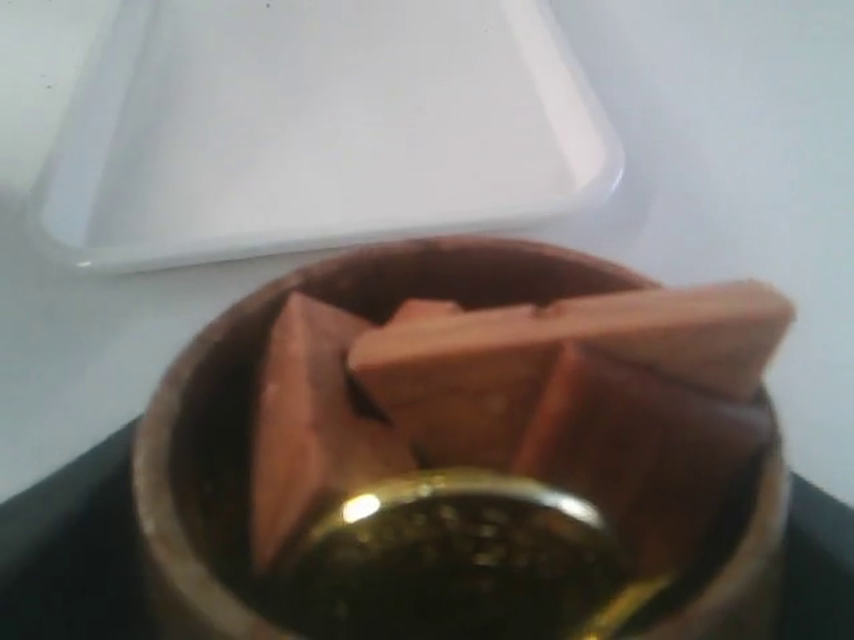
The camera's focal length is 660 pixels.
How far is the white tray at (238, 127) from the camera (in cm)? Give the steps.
True span ≈ 18.3 cm
Edge pixels: (63, 135), (614, 135)
Span in pixels = 614 - 63 = 551 px
Distance = focal length × true span / span in pixels = 660 × 18.3 / 551 = 21.9 cm
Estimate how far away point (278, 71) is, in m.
0.26
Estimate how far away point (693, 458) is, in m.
0.07
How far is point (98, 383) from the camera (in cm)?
16.4
